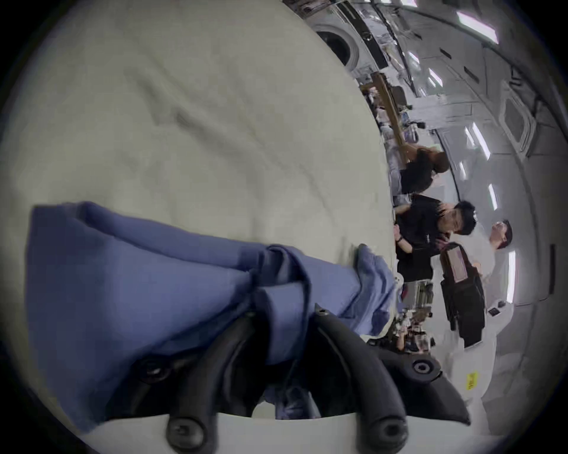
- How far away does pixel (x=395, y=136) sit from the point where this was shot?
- ~1.254m.
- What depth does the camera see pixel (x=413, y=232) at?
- ~1.004m.
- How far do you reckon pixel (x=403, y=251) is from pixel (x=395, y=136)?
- ~1.111m.
